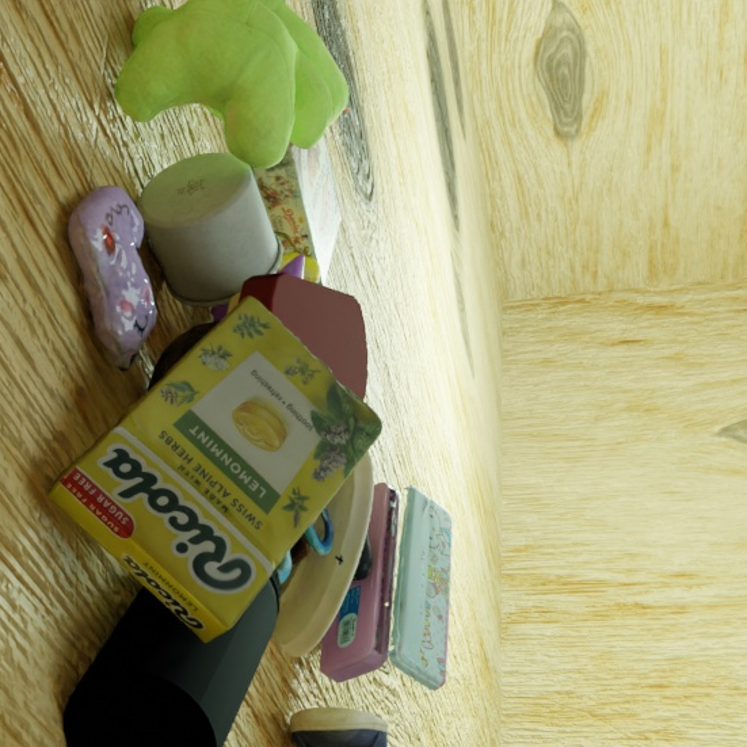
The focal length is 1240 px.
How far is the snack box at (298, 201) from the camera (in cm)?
117.6
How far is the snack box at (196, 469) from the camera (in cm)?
70.3
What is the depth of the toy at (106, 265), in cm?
73.8
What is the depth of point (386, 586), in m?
1.19
